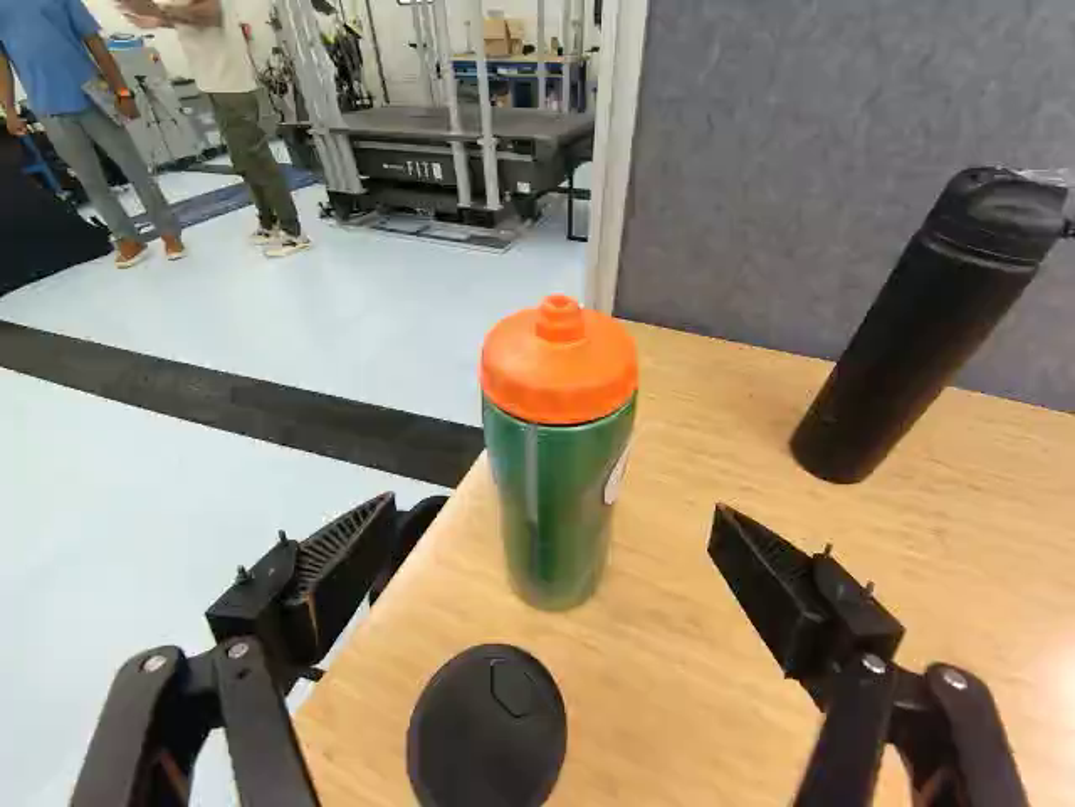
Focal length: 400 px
(1) If the rule is 'grab the black disc unless it is farther from the camera than the green bottle at (558, 360)', should the black disc be grabbed?
Solution: no
(2) Subtracting the camera distance of the green bottle at (558, 360) from that of the black disc, is the result positive or negative?
Solution: positive
(3) For a loop over y counting up from 0 in top-left-origin pixel coordinates, which is reached first, the black disc or the green bottle at (558, 360)?
Solution: the green bottle
